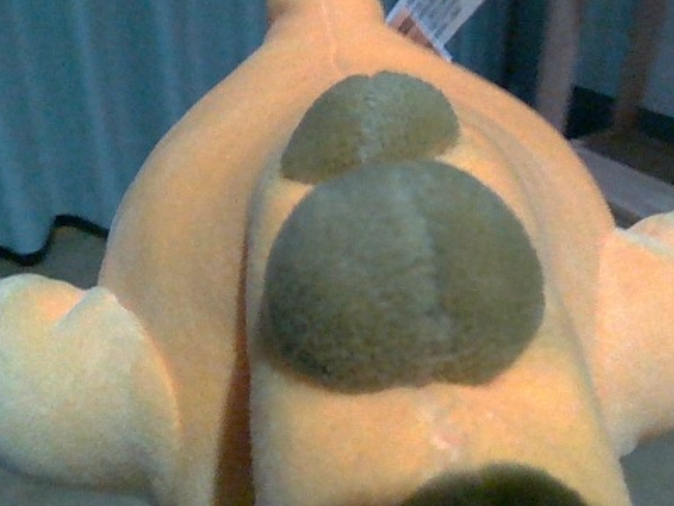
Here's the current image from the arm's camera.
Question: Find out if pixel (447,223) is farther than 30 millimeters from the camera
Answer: Yes

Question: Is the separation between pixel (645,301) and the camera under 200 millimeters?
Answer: Yes

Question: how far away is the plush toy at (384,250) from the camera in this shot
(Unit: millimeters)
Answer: 62 millimeters

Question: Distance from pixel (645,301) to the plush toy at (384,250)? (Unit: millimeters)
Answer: 95 millimeters

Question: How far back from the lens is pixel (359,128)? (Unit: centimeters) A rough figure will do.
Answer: 7 centimeters

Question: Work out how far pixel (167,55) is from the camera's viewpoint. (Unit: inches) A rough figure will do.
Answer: 41 inches

